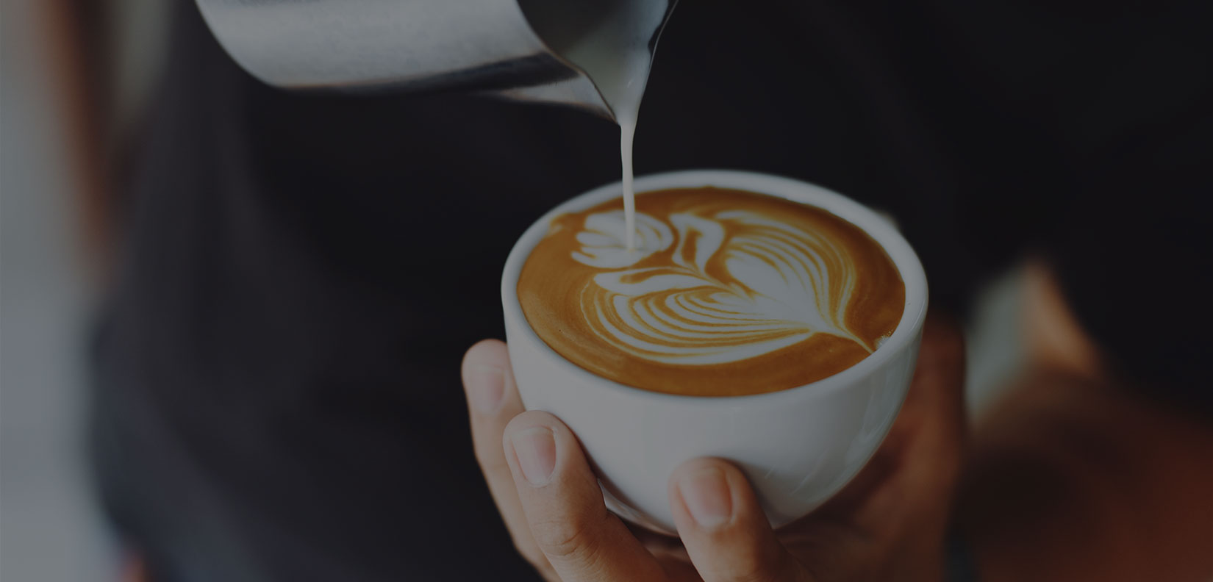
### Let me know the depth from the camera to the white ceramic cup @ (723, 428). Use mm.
240 millimeters

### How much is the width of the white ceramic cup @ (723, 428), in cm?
8.9 centimeters

